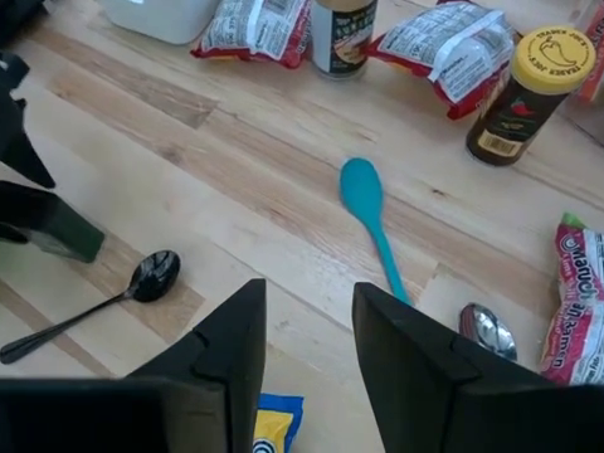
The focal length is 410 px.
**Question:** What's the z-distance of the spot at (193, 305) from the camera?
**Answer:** Approx. 13.3 inches

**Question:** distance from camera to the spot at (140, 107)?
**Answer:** Approx. 16.7 inches

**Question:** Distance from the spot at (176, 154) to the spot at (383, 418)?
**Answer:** Approx. 14.2 inches

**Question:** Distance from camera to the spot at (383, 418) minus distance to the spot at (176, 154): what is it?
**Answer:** Approx. -12.4 inches

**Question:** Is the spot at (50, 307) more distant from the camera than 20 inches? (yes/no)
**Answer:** No

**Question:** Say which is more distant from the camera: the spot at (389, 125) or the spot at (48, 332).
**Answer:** The spot at (389, 125)

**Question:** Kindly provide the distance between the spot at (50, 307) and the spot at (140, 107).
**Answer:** Approx. 8.6 inches

